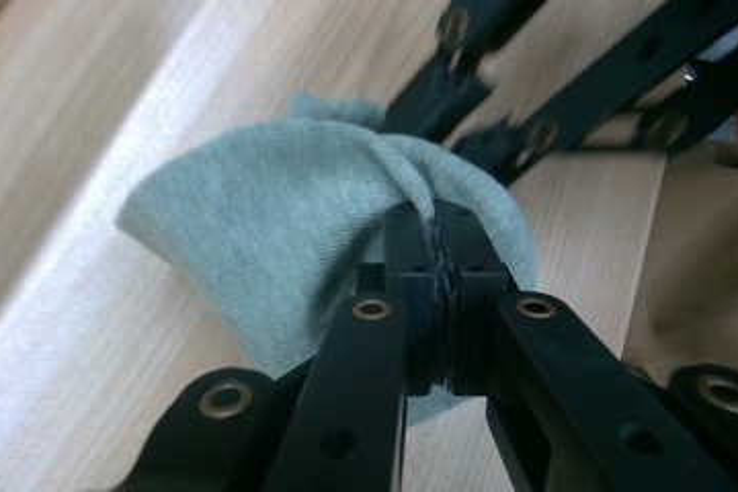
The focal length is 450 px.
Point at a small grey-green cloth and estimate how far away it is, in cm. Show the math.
Pixel: (259, 210)
Opposite edges: (183, 272), (477, 170)
Span in the image = sqrt((477 - 183)^2 + (272 - 170)^2) = 311 px
True span: about 6.0 cm
Distance = focal length * true span / span in the image = 450 * 6.0 / 311 = 8.7 cm
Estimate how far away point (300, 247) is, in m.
0.084
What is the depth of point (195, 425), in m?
0.055
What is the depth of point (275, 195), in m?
0.082
